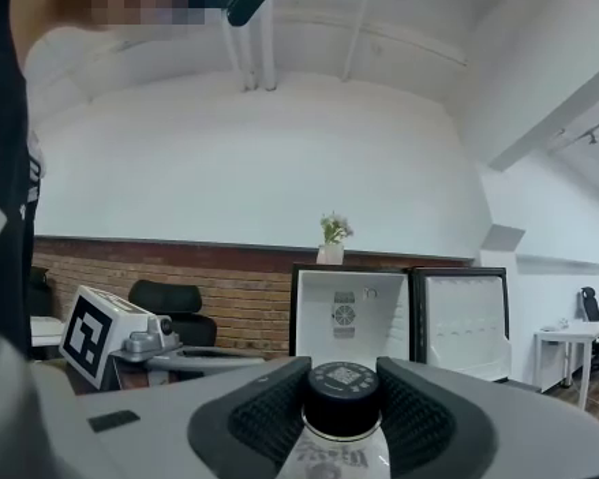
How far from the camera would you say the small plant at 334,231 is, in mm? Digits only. 914
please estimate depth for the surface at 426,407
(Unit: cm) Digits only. 5.1
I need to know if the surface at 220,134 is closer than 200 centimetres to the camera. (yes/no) Yes.
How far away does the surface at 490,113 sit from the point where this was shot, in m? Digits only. 1.071
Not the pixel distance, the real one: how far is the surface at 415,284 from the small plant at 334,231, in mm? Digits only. 428
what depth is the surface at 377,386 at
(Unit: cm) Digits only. 8.0
